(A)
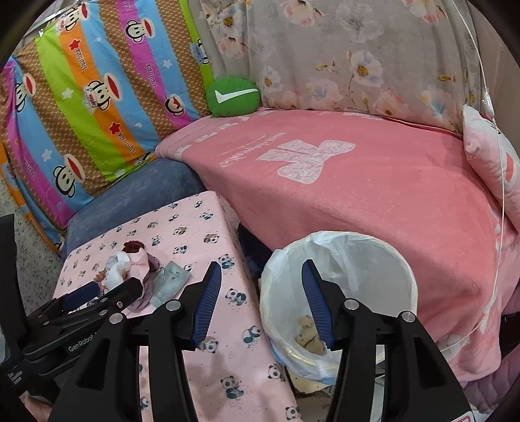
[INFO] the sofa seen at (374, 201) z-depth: 35.1 centimeters
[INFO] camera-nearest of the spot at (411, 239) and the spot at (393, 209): the spot at (411, 239)
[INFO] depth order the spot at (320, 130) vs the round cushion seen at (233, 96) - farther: the round cushion seen at (233, 96)
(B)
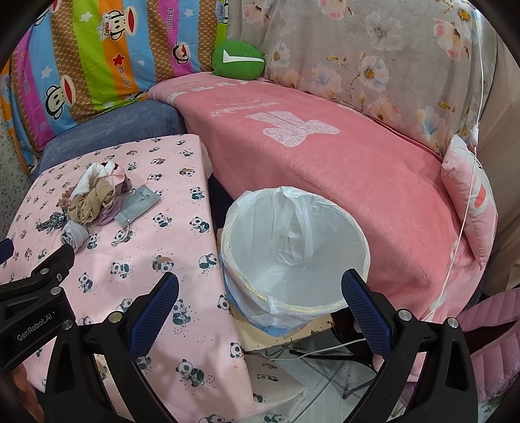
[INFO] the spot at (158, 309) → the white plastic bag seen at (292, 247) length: 41.5 centimeters
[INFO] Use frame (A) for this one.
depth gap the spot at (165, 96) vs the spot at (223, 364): 67.4 centimeters
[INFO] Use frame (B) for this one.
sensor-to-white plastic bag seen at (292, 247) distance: 47.8 centimeters
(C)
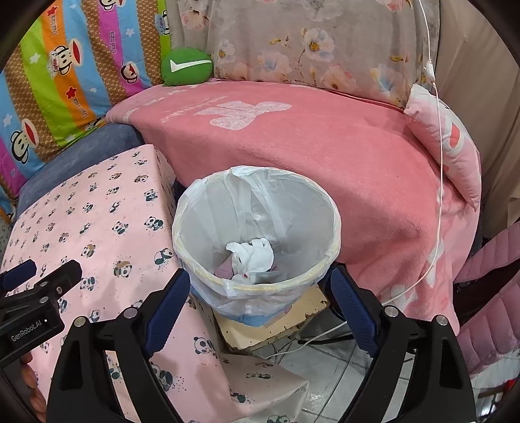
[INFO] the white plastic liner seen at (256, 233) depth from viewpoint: 47.0 centimeters
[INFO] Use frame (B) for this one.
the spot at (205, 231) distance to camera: 31.3 centimeters
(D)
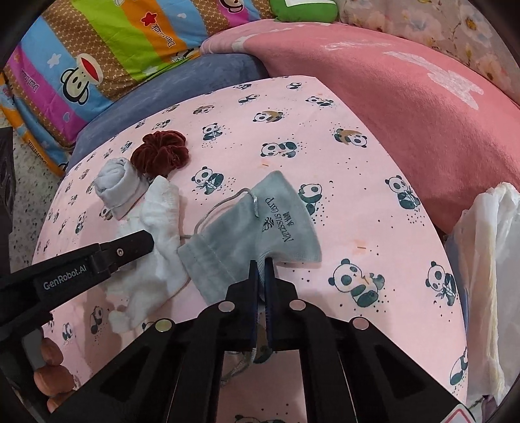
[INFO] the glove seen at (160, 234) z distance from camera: 13.7 centimeters
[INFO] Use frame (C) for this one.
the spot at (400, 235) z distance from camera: 28.1 centimeters
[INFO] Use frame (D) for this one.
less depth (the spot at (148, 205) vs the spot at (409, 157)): the spot at (148, 205)
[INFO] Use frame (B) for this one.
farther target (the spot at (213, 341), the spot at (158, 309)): the spot at (213, 341)
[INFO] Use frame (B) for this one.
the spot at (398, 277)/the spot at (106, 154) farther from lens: the spot at (106, 154)
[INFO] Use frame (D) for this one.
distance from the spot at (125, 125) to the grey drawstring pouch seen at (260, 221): 51.2 centimeters
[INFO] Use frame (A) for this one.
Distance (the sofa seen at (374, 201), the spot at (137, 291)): 40.0 centimeters
